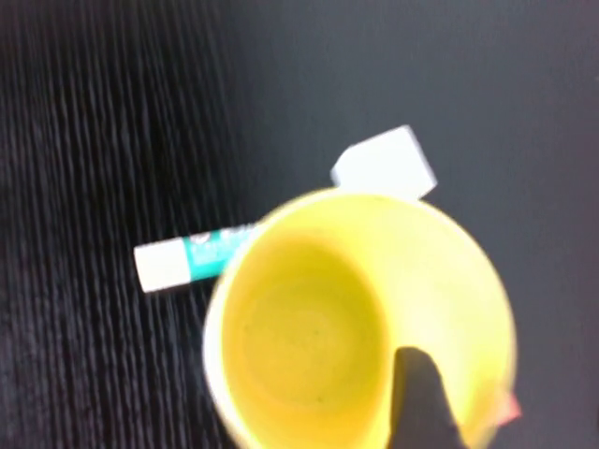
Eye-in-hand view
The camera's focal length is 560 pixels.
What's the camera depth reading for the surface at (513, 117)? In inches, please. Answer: 14.1in
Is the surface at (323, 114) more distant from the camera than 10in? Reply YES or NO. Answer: YES
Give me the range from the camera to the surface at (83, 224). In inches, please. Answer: 11.4in
